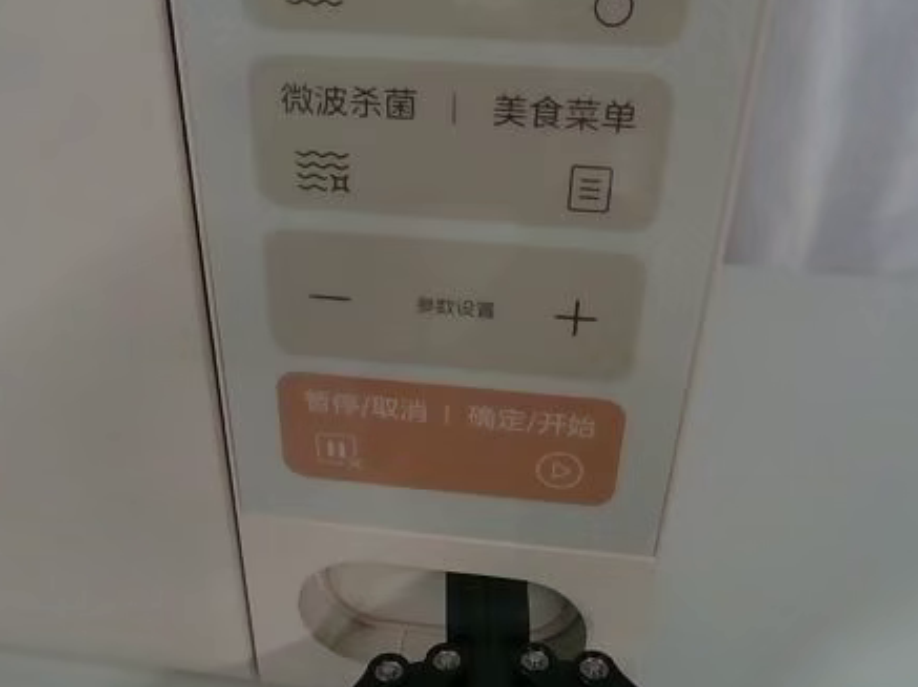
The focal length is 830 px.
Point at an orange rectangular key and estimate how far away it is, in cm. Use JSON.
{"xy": [448, 435], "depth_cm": 14.3}
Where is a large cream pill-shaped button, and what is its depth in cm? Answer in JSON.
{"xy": [372, 601], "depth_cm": 17.1}
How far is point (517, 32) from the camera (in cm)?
10.9
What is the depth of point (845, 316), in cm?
36.1
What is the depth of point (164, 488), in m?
0.159
